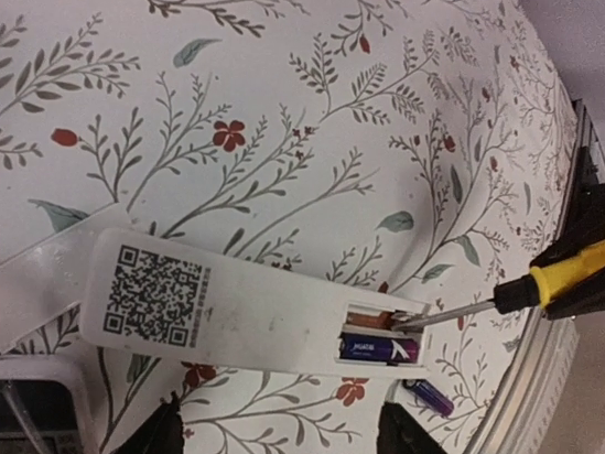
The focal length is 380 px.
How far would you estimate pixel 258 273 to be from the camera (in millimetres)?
119

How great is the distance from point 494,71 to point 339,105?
191mm

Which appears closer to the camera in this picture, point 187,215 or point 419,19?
point 187,215

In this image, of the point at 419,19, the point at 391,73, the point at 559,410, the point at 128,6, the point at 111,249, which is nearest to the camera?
the point at 111,249

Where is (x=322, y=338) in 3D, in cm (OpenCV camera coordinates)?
(0.7, 4.0, 13.0)

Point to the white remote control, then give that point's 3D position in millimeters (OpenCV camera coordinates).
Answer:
(228, 309), at (-23, 25, 113)

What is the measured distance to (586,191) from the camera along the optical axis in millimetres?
357

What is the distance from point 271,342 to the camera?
11.9cm

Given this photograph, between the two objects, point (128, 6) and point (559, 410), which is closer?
point (128, 6)

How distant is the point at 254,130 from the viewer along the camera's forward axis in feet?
0.49

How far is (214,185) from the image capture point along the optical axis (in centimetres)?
13.7

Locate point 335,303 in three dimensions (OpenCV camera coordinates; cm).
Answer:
(1.2, 2.8, 13.4)

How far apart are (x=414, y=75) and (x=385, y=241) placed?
107 mm

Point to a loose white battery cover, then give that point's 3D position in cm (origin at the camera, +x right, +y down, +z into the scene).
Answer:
(24, 292), at (-8.9, 2.1, 9.7)

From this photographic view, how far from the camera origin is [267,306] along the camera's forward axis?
0.12m

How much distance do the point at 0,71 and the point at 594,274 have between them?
0.782 ft

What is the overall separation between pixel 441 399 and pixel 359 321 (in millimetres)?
85

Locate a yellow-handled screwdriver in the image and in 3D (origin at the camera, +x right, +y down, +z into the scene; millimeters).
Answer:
(575, 276), at (114, 20, 128)

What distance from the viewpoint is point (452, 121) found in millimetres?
224

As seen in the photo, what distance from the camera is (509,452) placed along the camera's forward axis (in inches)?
9.40
